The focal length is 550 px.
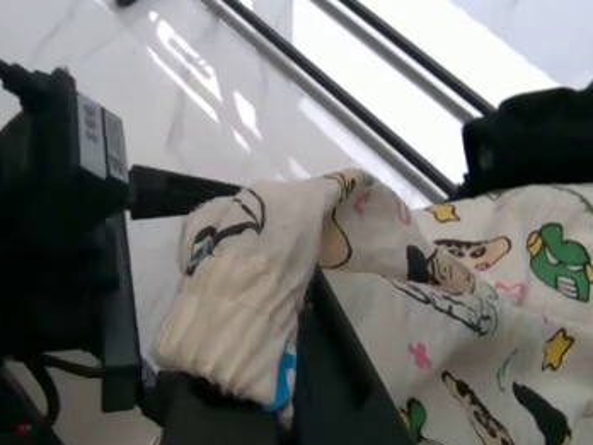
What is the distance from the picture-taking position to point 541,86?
0.98 meters

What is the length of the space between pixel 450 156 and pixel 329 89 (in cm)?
22.0

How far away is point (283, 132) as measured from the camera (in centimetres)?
93.0

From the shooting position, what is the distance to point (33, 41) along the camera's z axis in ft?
3.19

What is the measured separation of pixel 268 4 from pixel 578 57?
0.53m

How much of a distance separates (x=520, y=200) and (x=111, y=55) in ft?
2.63

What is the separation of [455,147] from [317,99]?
0.766 ft

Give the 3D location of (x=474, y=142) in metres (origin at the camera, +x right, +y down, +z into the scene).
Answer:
(0.142, -0.064, 0.478)

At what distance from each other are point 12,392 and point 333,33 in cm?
78.0

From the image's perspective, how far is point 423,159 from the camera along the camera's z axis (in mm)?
896

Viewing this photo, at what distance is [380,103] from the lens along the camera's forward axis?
3.139ft

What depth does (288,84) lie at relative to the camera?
96.1 centimetres

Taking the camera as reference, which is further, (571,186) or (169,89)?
(169,89)

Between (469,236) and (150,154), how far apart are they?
646mm

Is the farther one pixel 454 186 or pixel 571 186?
pixel 454 186

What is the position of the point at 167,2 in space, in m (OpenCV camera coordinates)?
(-0.237, -0.405, 1.013)

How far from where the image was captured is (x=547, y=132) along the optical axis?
0.42 m

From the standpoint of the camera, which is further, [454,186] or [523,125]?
[454,186]

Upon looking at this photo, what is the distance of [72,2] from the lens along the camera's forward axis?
3.299 feet

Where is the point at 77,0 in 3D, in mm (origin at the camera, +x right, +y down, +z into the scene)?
(-410, -418, 1007)

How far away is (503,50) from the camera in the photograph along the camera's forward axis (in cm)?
100.0
